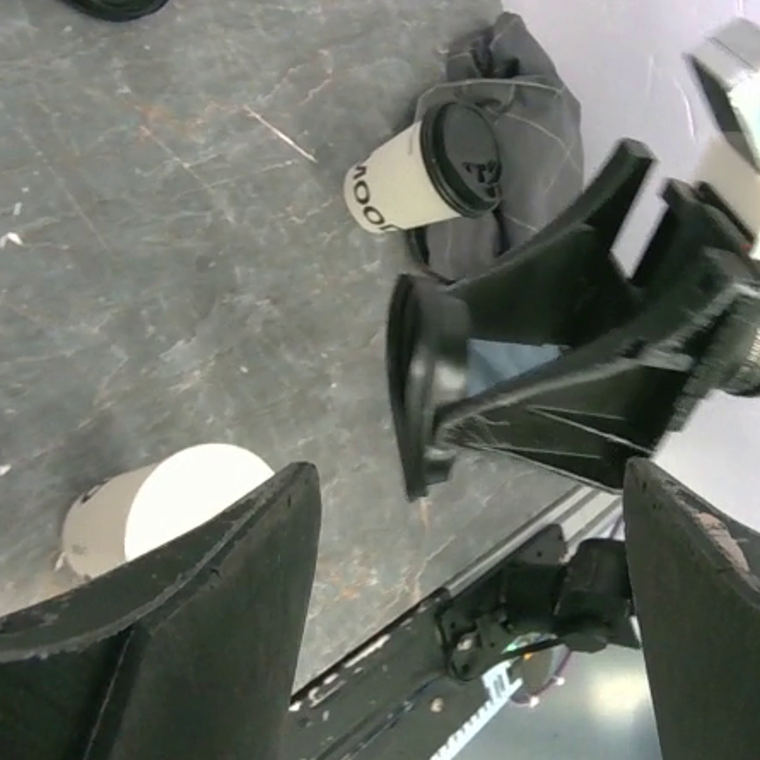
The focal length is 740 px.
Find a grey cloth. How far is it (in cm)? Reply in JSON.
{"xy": [504, 77], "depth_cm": 72.0}
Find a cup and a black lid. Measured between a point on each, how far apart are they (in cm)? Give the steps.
Cup: pixel (422, 183), depth ≈ 54.5 cm
Black lid: pixel (458, 140), depth ≈ 54.4 cm
Gap across the image ≈ 4.1 cm
Depth gap = 54.5 - 54.4 = 0.1 cm
Distance = √(gap across the image² + depth gap²) = √(4.1² + 0.1²) = 4.1 cm
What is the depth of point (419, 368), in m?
0.265
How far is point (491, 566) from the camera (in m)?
0.685
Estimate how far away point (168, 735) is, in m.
0.076
